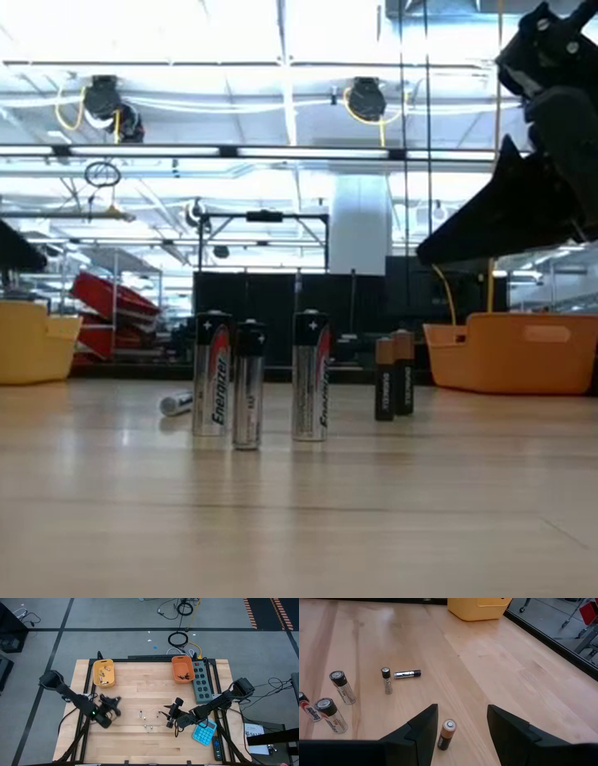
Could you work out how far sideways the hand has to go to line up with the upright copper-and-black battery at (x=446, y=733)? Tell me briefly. About 1.4 centimetres to the left.
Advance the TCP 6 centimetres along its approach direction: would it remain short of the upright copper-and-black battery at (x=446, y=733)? no
